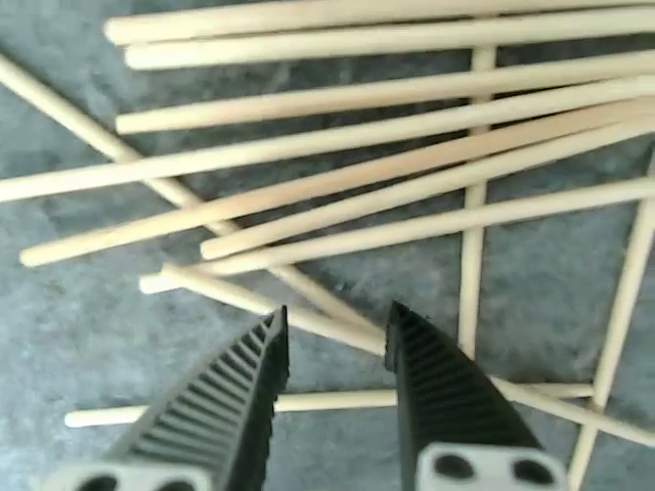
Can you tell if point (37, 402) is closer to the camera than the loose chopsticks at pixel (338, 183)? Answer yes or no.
No.
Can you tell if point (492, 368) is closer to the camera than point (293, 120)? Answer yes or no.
No.
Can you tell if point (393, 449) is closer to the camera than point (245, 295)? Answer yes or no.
No.
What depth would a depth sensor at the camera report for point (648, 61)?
~11.5 cm.
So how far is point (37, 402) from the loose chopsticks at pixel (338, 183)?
~13.9 cm.
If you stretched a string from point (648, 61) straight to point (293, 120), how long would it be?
~9.1 cm.
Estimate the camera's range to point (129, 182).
~13.3 cm.
